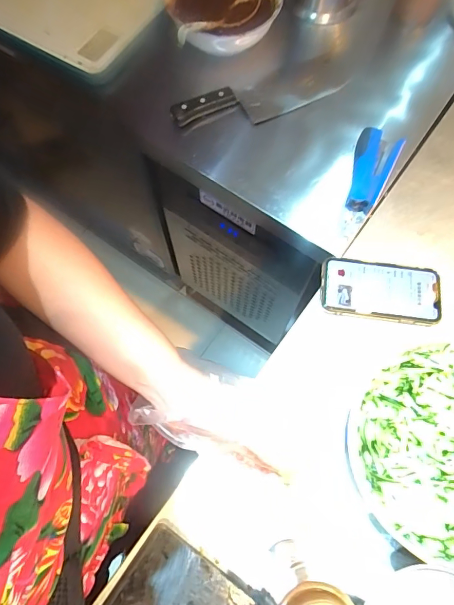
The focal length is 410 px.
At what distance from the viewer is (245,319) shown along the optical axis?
3.759 ft

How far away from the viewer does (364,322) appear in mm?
523

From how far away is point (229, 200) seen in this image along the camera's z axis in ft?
2.042

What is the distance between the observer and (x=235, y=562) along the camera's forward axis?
451 mm

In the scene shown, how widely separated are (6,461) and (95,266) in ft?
0.667

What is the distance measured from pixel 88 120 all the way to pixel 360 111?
1.498 feet

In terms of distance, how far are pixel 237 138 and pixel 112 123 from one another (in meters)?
0.209

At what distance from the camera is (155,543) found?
429mm

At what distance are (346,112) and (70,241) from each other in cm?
48.5

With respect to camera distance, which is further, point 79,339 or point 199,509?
point 199,509

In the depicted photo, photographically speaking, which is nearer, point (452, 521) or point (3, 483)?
point (3, 483)

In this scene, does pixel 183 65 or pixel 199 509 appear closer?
pixel 199 509

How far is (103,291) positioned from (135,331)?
45 mm

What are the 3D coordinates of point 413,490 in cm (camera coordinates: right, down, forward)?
(18.3, 18.5, 40.5)

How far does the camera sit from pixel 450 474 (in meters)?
0.407

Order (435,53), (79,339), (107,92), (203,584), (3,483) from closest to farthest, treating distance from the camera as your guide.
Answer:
(3,483) → (79,339) → (203,584) → (107,92) → (435,53)

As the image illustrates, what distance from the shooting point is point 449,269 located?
55.3 cm

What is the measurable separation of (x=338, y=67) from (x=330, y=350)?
0.480 m

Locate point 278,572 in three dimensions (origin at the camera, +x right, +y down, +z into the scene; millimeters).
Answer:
(56, 292, 446)

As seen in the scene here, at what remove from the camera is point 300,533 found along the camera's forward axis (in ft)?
1.512

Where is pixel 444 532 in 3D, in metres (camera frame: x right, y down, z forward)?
(0.205, 0.217, 0.388)

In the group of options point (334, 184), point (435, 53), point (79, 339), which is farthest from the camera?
point (435, 53)

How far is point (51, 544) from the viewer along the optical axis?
0.299 m
